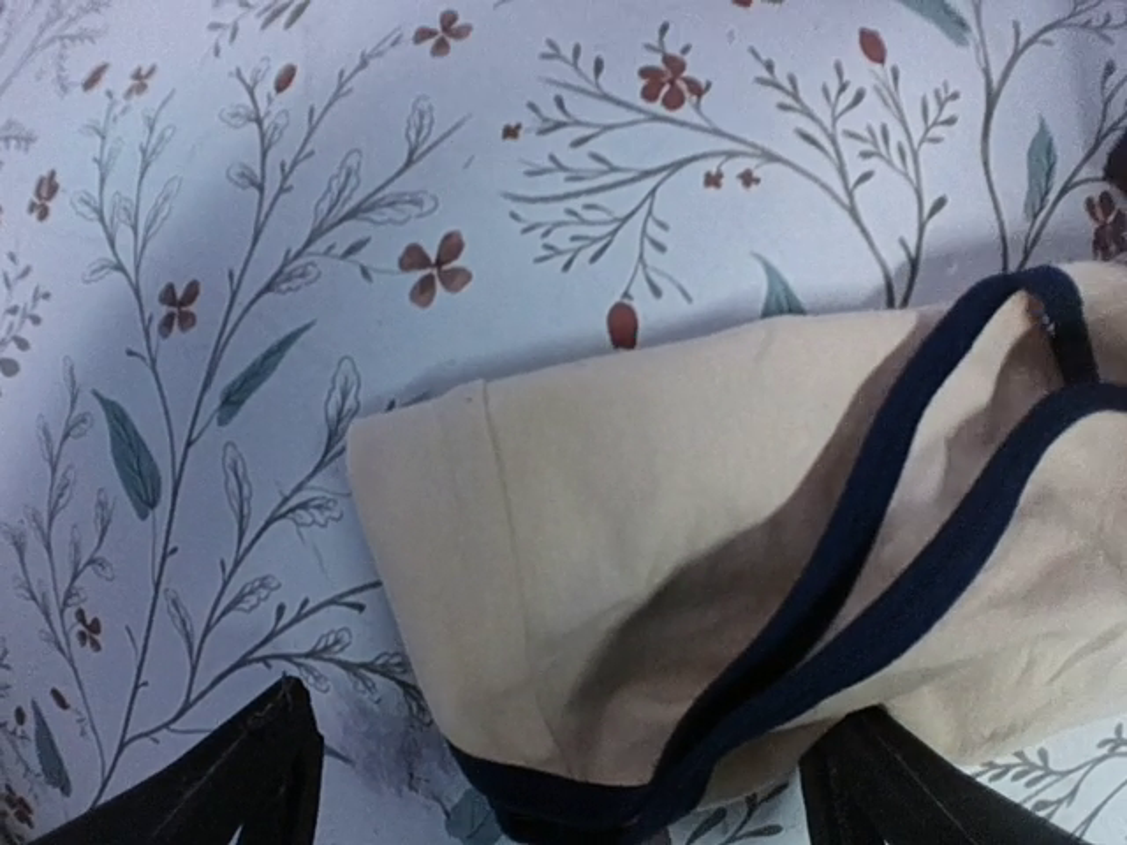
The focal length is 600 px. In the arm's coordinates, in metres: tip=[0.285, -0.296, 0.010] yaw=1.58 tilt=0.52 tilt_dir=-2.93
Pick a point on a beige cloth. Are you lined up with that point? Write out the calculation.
Beige cloth: at (589, 529)
Where the gripper would land: (560, 717)
Error right in the image ≈ 0.005 m
Error up in the image ≈ 0.035 m
Image right, in the arm's axes = (cos(yaw), sin(yaw)) = (cos(1.58), sin(1.58)) = (-0.009, 1.000)
Image up, in the arm's axes = (-sin(yaw), cos(yaw)) = (-1.000, -0.009)
Move = error right · image right + error up · image up = 0.005 · (-0.009, 1.000) + 0.035 · (-1.000, -0.009) = (-0.035, 0.005) m
New position = tip + move = (0.285, -0.296) + (-0.035, 0.005) = (0.250, -0.291) m
Distance to move = √((-0.035)² + 0.005²) = 0.035 m
Lined up (within 0.02 m)? 0.035 ≥ 0.02, so no
